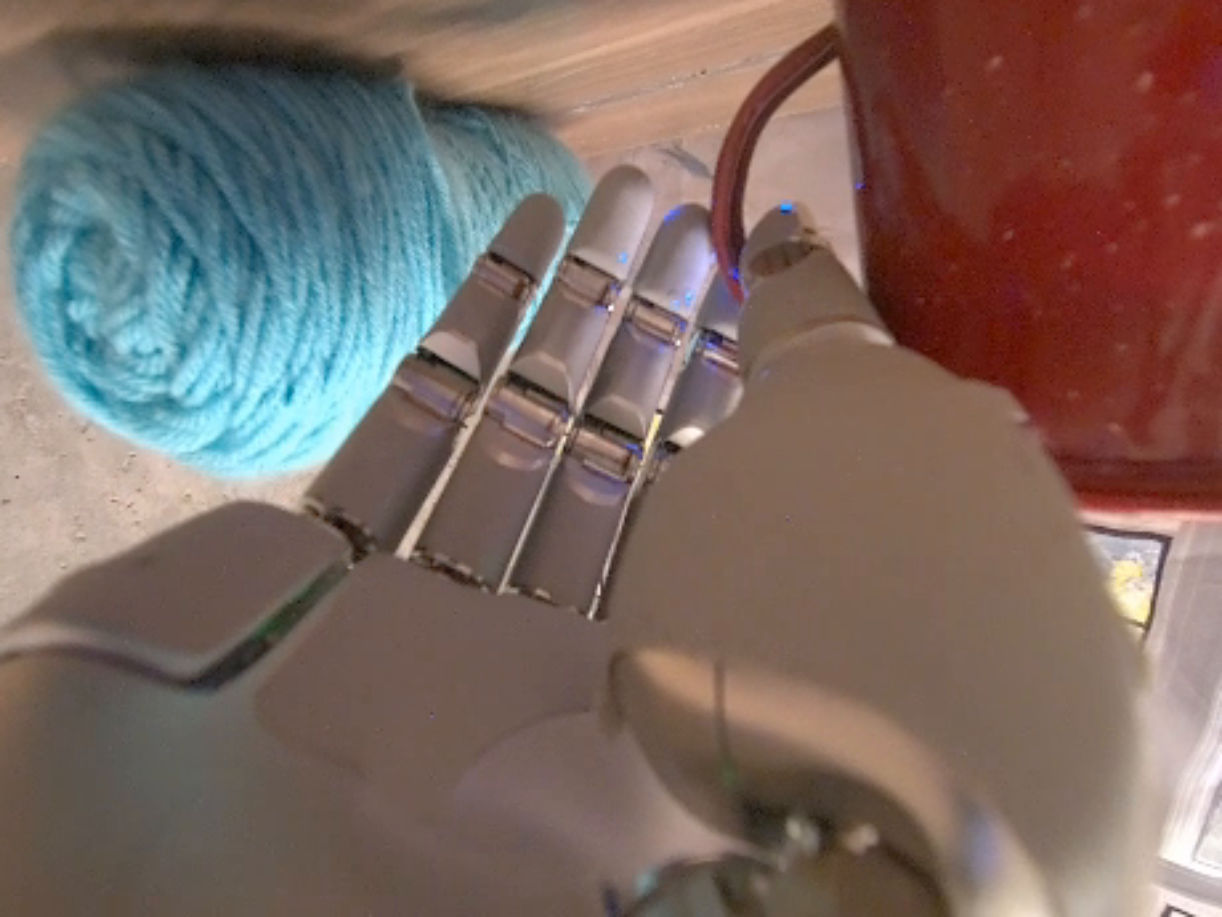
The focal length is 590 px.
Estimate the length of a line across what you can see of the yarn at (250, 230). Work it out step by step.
Actual size ≈ 12.0 cm
Edge pixels: (69, 402), (407, 83)
Size in pixels = √((407 - 69)² + (402 - 83)²) = 465 px
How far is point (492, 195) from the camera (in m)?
0.217
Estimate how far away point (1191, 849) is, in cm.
48.7
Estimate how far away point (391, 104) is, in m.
0.170
